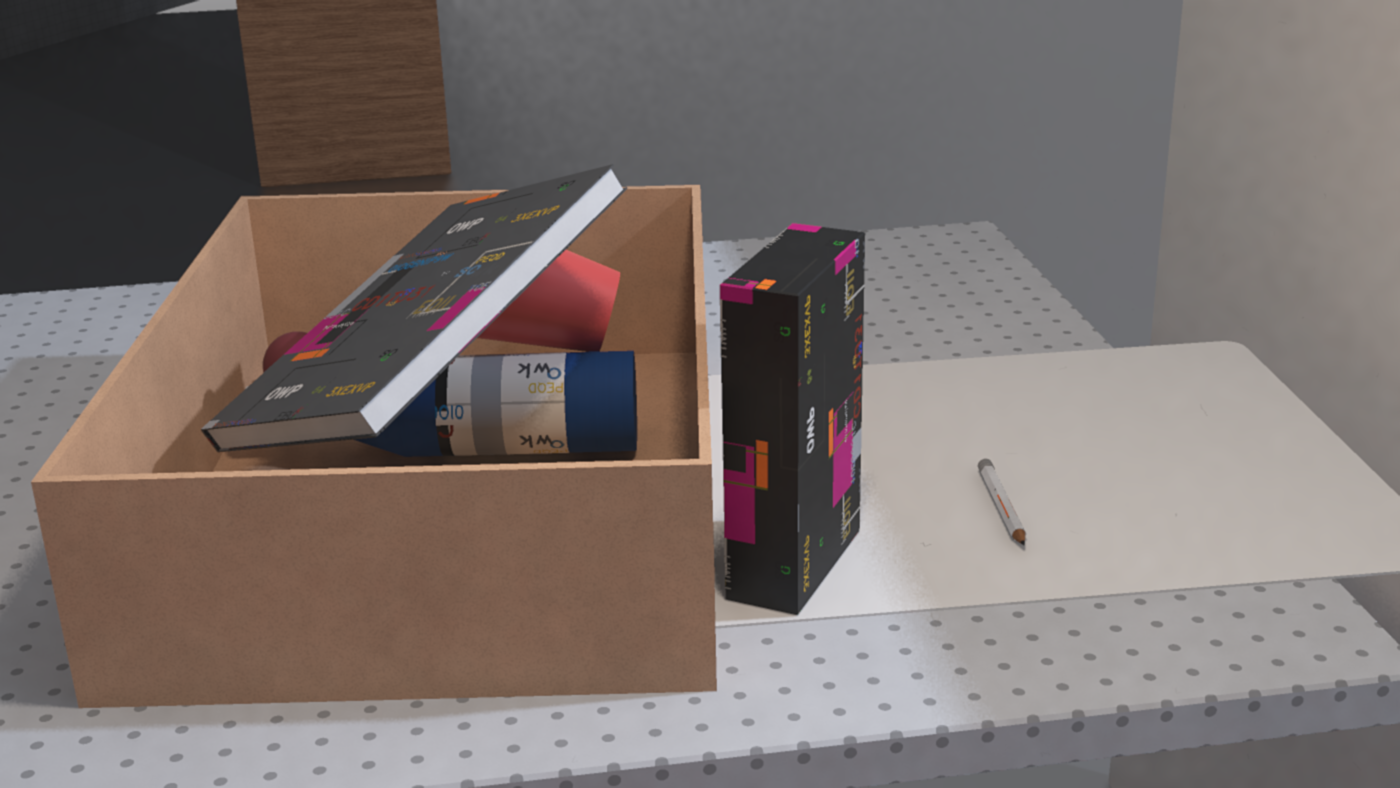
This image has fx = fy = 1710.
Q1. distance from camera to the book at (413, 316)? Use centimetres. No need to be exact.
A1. 87

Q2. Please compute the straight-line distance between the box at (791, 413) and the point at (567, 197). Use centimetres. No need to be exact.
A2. 19

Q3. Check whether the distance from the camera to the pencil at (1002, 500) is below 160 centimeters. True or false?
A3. true

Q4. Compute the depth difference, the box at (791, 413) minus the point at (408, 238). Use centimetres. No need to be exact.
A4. -31

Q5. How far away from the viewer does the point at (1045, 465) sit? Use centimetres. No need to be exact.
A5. 100

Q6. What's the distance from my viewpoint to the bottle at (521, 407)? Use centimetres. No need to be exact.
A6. 99

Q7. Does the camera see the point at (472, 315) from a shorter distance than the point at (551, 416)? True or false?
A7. true

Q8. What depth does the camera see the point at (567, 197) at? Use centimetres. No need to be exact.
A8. 91

